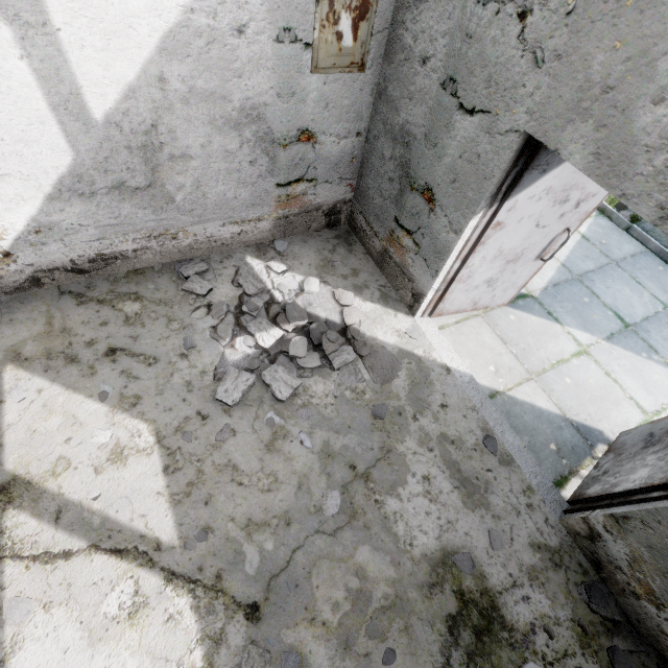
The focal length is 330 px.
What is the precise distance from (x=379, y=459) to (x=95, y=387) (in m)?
2.71

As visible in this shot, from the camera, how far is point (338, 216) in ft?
15.4

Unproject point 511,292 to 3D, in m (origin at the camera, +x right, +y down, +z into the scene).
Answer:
(2.23, -0.52, 4.19)

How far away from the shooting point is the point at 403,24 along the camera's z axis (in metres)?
2.91

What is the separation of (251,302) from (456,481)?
9.11 feet

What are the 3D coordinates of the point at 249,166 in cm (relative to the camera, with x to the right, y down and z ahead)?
(-89, -177, 353)

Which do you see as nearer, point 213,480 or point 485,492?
point 213,480

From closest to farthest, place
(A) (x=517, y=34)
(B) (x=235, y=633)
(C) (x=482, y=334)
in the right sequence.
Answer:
(A) (x=517, y=34), (B) (x=235, y=633), (C) (x=482, y=334)

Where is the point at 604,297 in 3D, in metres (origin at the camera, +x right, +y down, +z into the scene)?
(4.03, -0.54, 4.97)

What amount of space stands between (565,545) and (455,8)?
174 inches

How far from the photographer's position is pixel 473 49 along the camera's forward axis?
2.42m

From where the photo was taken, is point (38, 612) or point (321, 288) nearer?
point (38, 612)

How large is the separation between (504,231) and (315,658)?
12.2 feet

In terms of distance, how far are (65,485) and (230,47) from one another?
3719mm

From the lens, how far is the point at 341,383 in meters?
3.46

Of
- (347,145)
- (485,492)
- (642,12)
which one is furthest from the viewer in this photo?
(347,145)

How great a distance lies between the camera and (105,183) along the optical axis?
120 inches

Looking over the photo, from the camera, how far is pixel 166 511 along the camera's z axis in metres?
2.64

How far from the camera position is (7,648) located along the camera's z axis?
2121 millimetres

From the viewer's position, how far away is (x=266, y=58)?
112 inches

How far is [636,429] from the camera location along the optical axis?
3416 mm

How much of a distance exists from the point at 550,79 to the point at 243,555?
3869 mm

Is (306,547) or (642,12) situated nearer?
(642,12)
